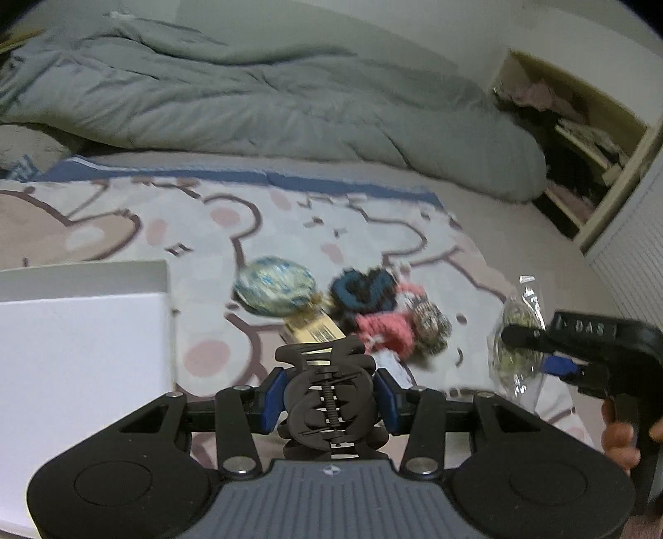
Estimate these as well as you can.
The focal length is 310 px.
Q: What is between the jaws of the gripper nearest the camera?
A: a dark brown hair claw clip
Q: The blue-white scrunchie at (274, 290) less wide than 5.5 centimeters? True or false?
A: False.
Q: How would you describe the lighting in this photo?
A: dim and soft indoor light
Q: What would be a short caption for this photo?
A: Sorting hair accessories on a bed
